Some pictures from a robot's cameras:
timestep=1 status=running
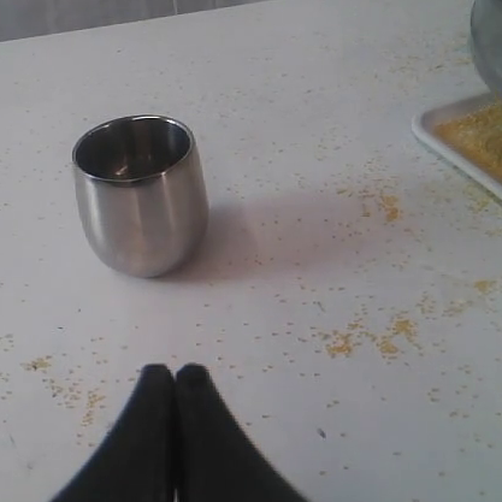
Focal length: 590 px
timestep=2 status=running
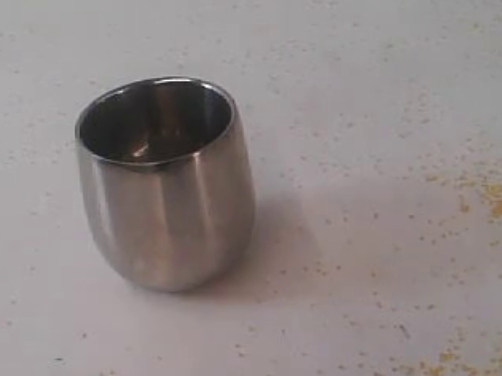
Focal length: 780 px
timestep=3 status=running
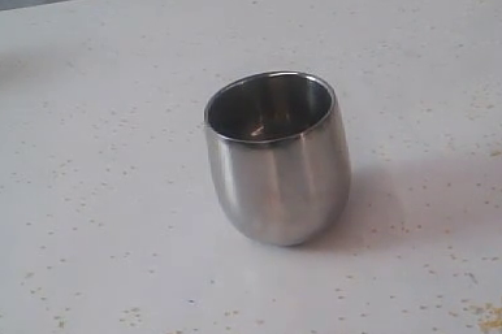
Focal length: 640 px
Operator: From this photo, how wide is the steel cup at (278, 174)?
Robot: 7.1 centimetres
